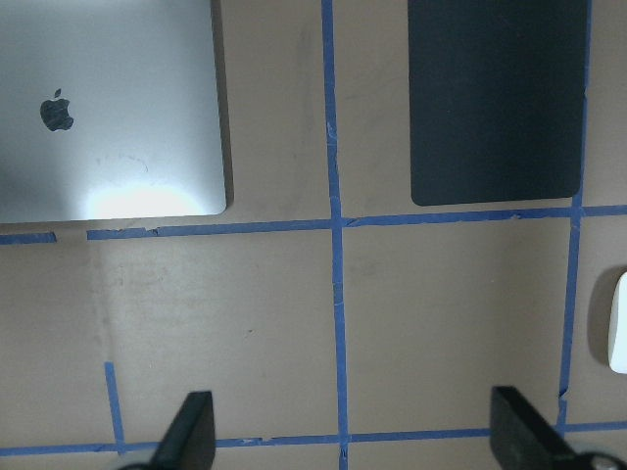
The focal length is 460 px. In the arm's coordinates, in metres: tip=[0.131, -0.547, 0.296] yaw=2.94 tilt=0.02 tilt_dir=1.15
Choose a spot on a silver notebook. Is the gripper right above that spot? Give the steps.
Silver notebook: pixel (110, 110)
Going straight down, the gripper lands at: (329, 252)
Gap right in the image ≈ -0.203 m
Gap up in the image ≈ 0.142 m
Image right, in the arm's axes = (cos(yaw), sin(yaw)) = (cos(2.94), sin(2.94)) = (-0.980, 0.200)
Image up, in the arm's axes = (-sin(yaw), cos(yaw)) = (-0.200, -0.980)
Move = gap right · image right + gap up · image up = -0.203 · (-0.980, 0.200) + 0.142 · (-0.200, -0.980) = (0.171, -0.180) m
Target = tip + move = (0.131, -0.547) + (0.171, -0.180) = (0.302, -0.727) m
Length of the move = √(0.171² + (-0.180)²) = 0.248 m
Lined up (within 0.02 m)? 0.248 ≥ 0.02, so no
